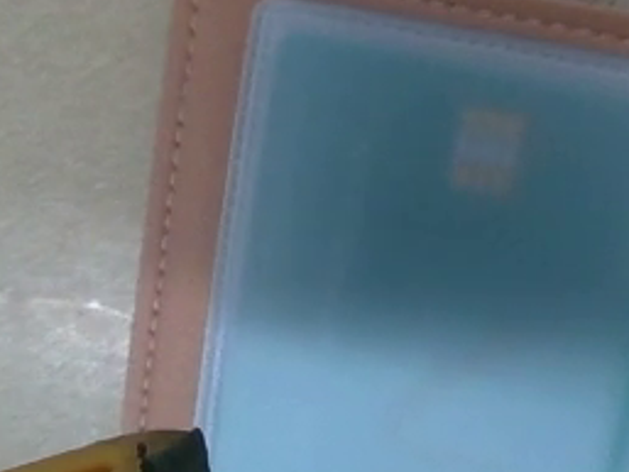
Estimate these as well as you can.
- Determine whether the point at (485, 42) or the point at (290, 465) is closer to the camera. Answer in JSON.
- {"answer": "point at (485, 42)"}
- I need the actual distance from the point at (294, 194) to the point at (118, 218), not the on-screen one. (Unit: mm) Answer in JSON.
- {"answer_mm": 29}
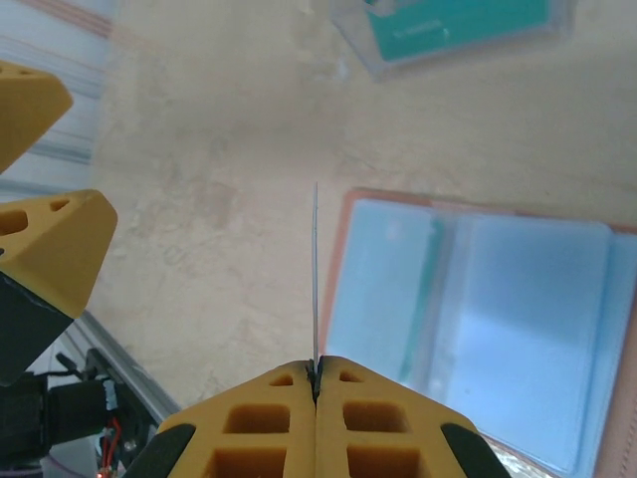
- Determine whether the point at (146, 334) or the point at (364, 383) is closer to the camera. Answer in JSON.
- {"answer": "point at (364, 383)"}
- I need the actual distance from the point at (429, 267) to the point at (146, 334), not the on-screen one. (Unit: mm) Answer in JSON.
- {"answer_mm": 359}
